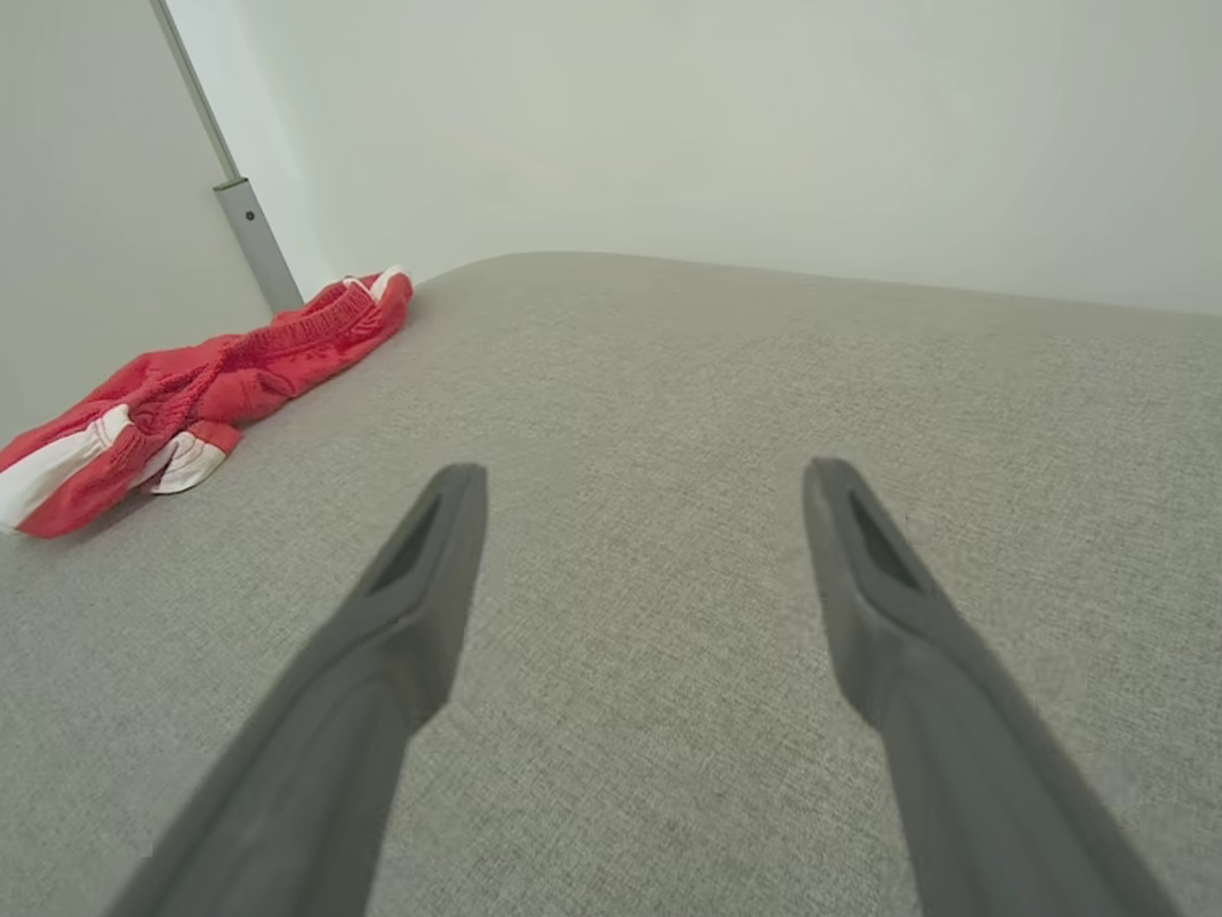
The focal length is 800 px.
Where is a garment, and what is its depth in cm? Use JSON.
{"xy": [185, 404], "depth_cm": 39.5}
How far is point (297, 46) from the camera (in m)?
0.900
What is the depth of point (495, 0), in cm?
70.9
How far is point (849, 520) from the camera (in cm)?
9.8
